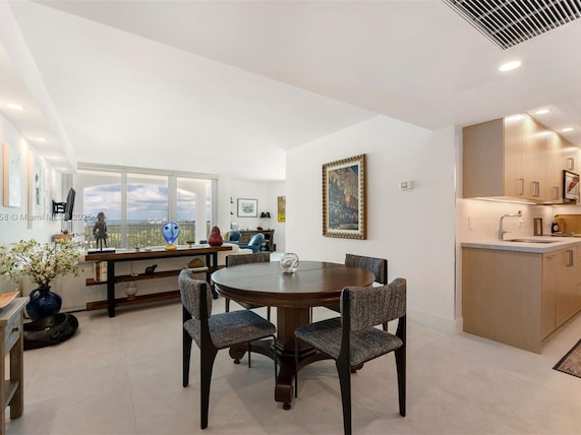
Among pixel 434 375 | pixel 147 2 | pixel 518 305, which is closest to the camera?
pixel 147 2

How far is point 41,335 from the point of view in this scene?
101 inches

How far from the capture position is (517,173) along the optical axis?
2.99m

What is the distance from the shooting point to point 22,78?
6.67 ft

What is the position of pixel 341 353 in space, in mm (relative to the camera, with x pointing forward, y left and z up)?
(1472, -261, -698)

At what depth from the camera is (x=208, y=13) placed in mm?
1387

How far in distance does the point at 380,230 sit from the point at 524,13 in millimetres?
2433

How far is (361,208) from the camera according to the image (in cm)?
370

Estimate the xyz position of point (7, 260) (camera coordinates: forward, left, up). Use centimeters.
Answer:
(249, 250, -38)

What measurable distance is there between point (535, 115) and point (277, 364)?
3648mm

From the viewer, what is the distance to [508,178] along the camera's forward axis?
283 centimetres

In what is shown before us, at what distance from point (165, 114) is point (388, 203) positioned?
2.93 metres

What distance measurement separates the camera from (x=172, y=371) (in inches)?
85.0

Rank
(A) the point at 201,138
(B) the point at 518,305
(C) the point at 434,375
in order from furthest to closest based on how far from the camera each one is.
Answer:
1. (A) the point at 201,138
2. (B) the point at 518,305
3. (C) the point at 434,375

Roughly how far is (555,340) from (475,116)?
2.26 meters

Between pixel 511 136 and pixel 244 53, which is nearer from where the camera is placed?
pixel 244 53

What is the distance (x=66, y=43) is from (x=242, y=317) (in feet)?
7.73

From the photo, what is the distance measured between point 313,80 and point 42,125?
3.00 meters

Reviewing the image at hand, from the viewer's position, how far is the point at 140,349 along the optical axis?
2.54m

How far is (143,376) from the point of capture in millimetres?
2089

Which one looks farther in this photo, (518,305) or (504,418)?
(518,305)

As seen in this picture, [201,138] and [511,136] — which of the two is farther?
[201,138]

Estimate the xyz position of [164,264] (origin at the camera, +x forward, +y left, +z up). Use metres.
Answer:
(4.13, 1.84, -0.69)
